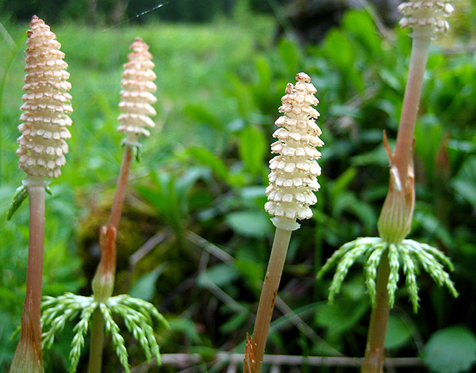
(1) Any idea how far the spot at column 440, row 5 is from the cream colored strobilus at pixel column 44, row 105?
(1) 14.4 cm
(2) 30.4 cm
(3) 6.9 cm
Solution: (3)
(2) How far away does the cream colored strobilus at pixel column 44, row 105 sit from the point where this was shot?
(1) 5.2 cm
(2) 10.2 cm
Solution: (2)
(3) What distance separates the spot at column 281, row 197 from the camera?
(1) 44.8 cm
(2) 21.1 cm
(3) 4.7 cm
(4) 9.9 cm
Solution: (4)
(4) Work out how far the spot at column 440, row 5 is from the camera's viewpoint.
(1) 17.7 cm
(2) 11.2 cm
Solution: (2)
